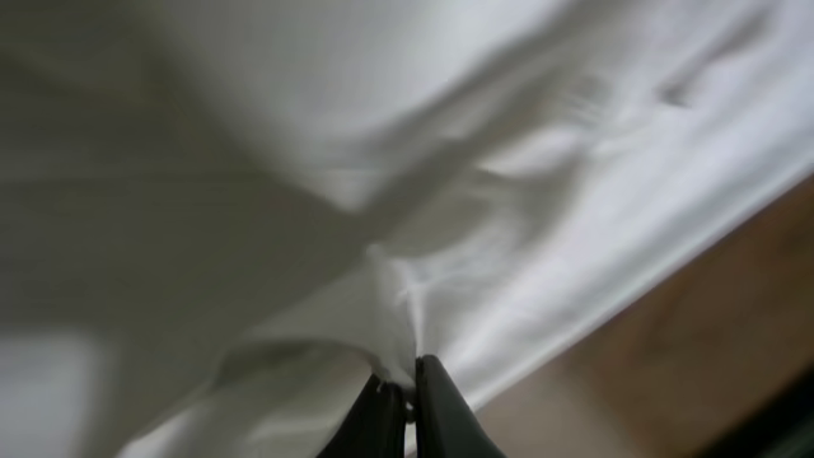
Q1. How far must I translate sideways so my jaws align with the white fabric located at 527,145?
A1. Right: 36 mm

Q2. Along the approach axis only, how far from the fingertips to the white fabric located at 527,145?
A2. 53 mm

